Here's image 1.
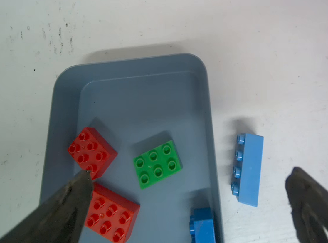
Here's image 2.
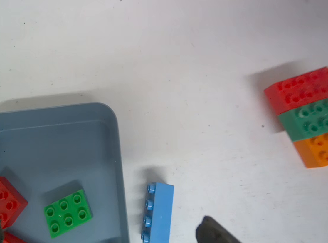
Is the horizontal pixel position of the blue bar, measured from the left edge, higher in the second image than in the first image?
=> no
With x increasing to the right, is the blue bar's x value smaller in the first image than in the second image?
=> no
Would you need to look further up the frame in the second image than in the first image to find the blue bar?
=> no
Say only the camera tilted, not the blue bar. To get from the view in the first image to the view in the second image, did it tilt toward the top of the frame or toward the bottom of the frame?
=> toward the top of the frame
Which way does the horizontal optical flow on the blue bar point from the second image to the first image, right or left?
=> right
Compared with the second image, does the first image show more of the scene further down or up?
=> down
